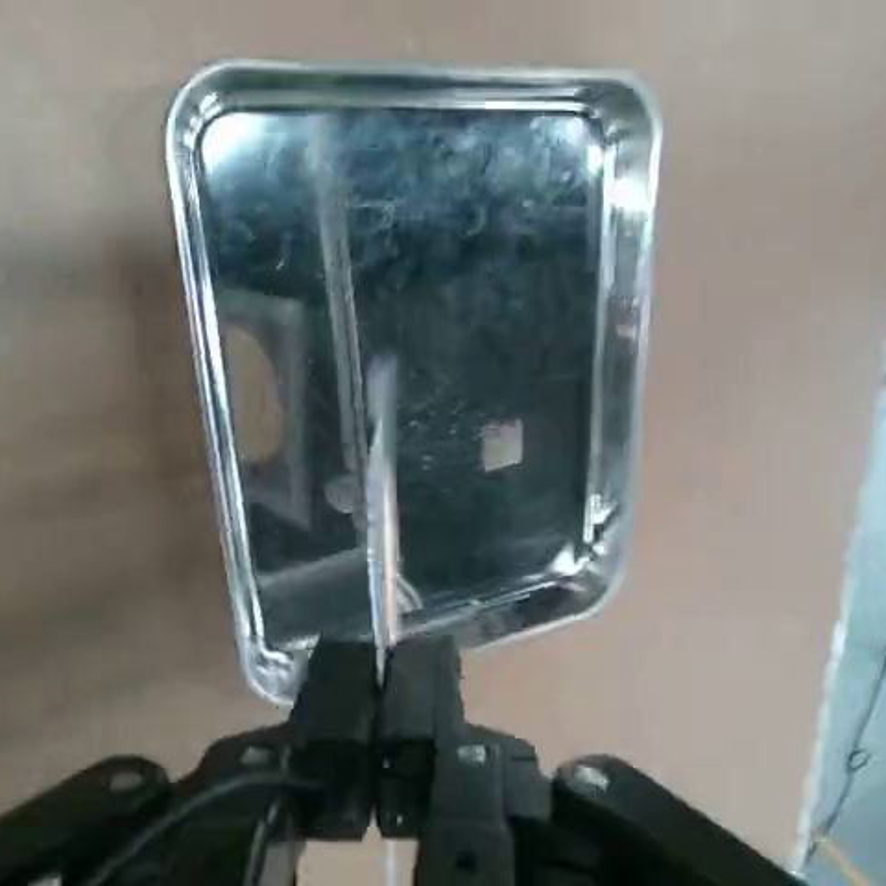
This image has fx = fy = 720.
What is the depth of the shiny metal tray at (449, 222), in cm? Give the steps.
Physical span: about 23.7 cm
Edges: (400, 607), (414, 68)
Span in pixels = sqrt((414 - 400)^2 + (607 - 68)^2) = 539 px
Distance from the camera = focal length * physical span / span in pixels = 720 * 23.7 / 539 = 31.7 cm
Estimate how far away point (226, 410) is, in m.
0.286
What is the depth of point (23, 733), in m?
0.297
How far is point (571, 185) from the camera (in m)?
0.318
